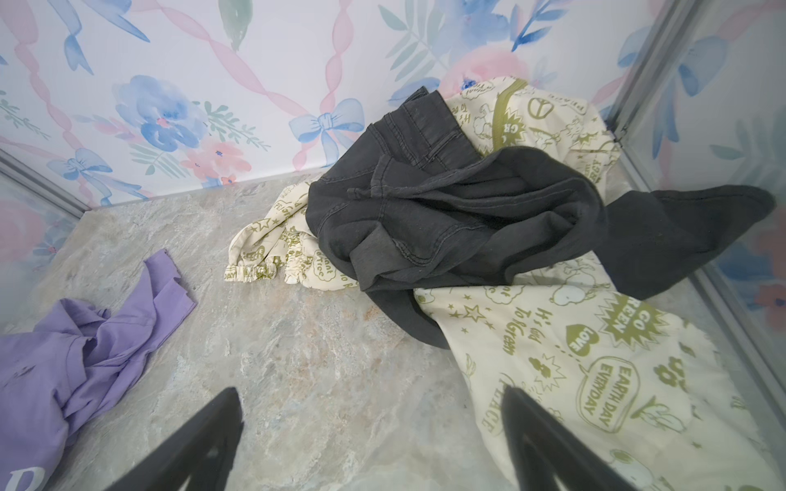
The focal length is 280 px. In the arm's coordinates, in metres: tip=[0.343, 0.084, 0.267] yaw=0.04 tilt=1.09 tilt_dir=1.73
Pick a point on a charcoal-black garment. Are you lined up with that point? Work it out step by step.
Charcoal-black garment: pixel (424, 213)
Where the gripper would land if it went straight down: (422, 434)
Gap right in the image ≈ 0.031 m
Gap up in the image ≈ 0.196 m
Image right, in the arm's axes = (cos(yaw), sin(yaw)) = (cos(0.04), sin(0.04)) = (0.999, 0.040)
Image up, in the arm's axes = (-sin(yaw), cos(yaw)) = (-0.040, 0.999)
Move = gap right × image right + gap up × image up = 0.031 × (0.999, 0.040) + 0.196 × (-0.040, 0.999) = (0.023, 0.197) m
Goal = tip + move = (0.343, 0.084) + (0.023, 0.197) = (0.366, 0.281) m
Length of the move = √(0.023² + 0.197²) = 0.198 m
Lined up (within 0.02 m)? 0.198 ≥ 0.02, so no
